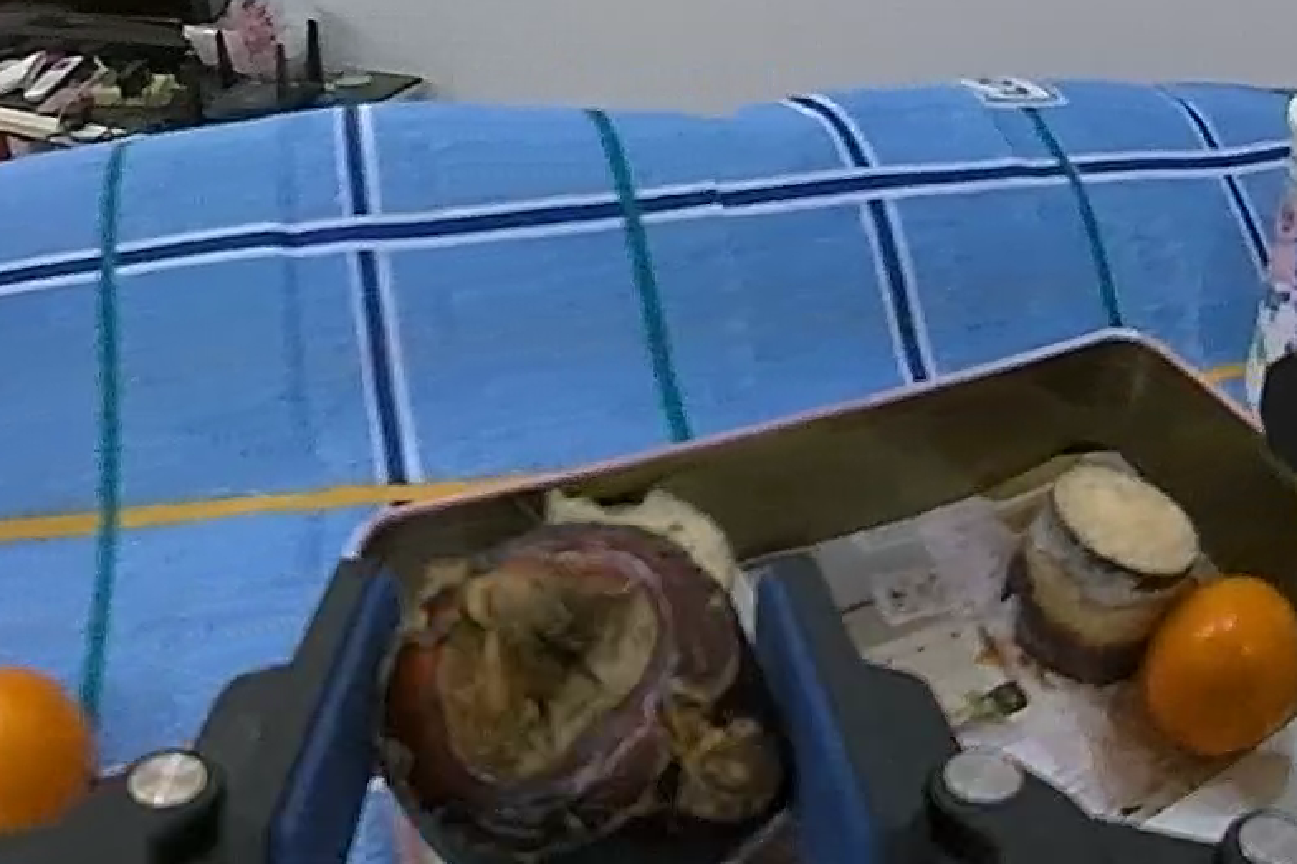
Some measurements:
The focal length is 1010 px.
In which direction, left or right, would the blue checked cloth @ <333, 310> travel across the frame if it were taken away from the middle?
Left.
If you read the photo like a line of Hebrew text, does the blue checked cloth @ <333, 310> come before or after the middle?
After.
